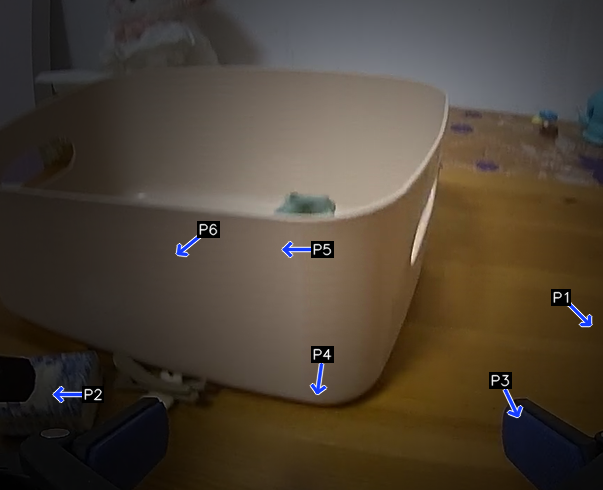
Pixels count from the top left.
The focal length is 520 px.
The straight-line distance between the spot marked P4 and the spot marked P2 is 13.8 centimeters.
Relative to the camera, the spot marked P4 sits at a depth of 24.4 centimeters.
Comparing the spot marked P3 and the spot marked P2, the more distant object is the spot marked P2.
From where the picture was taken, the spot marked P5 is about 19.2 centimeters away.
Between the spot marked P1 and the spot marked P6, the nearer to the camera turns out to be the spot marked P6.
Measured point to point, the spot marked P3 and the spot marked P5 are 10.4 centimeters apart.
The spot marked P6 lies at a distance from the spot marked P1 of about 25.0 centimeters.
